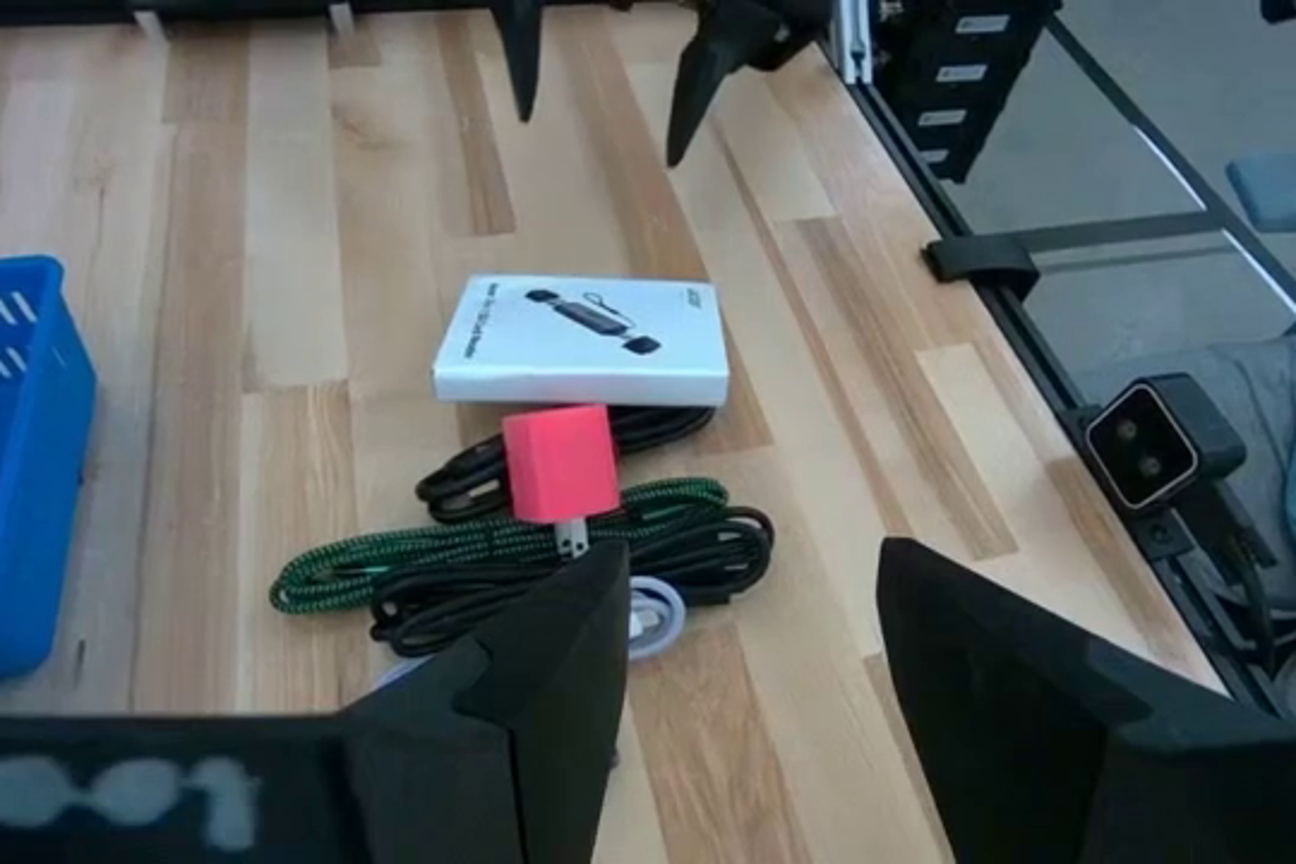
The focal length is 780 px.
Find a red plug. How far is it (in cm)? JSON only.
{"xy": [560, 454], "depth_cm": 27.2}
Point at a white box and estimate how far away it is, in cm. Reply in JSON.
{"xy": [555, 337], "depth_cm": 32.4}
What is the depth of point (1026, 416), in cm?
37.6
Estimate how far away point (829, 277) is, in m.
0.413
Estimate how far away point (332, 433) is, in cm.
32.7
